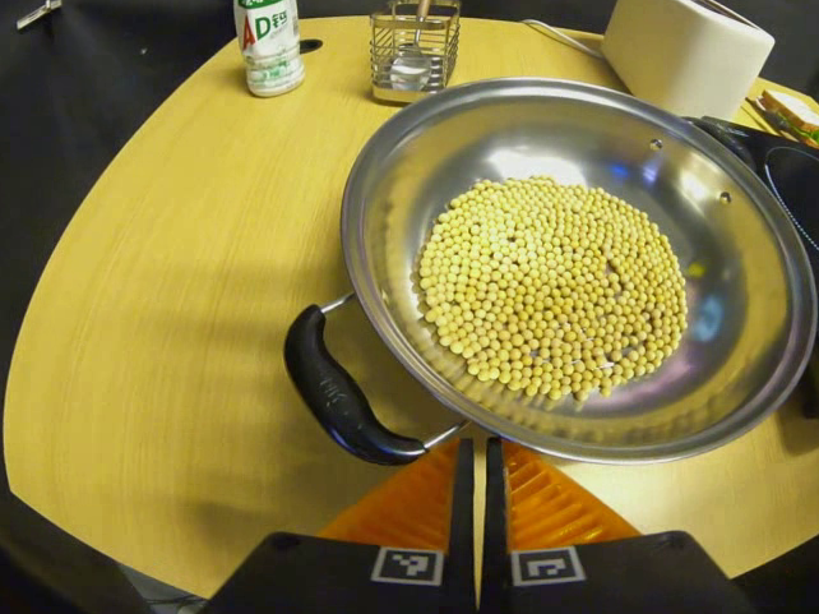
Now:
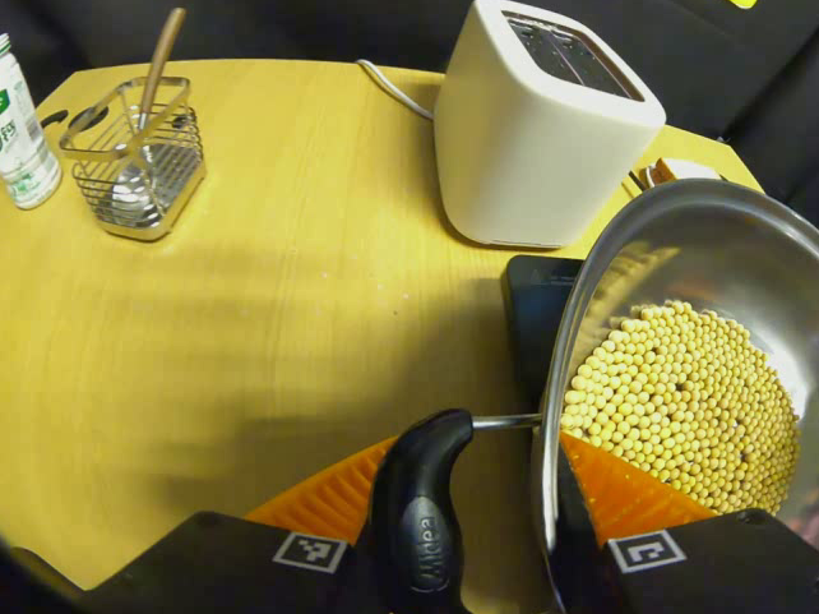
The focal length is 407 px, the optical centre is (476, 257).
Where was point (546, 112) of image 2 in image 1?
[712, 28]
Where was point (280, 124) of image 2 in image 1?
[493, 56]
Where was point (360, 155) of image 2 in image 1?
[564, 77]
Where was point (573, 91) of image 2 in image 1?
[722, 18]
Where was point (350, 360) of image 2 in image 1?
hidden
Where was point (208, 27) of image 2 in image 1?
out of view
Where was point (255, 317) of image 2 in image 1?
hidden
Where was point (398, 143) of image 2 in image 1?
[588, 72]
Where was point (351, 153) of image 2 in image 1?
[558, 76]
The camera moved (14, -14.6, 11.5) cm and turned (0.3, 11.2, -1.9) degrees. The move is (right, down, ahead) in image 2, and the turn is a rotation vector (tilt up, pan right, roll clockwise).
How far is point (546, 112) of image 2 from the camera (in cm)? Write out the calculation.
In image 1: (712, 28)
Lens distortion: too large to triangulate
Estimated depth ≈ 21.1 cm
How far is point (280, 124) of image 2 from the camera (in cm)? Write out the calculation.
In image 1: (493, 56)
Lens distortion: too large to triangulate
Estimated depth ≈ 36.3 cm
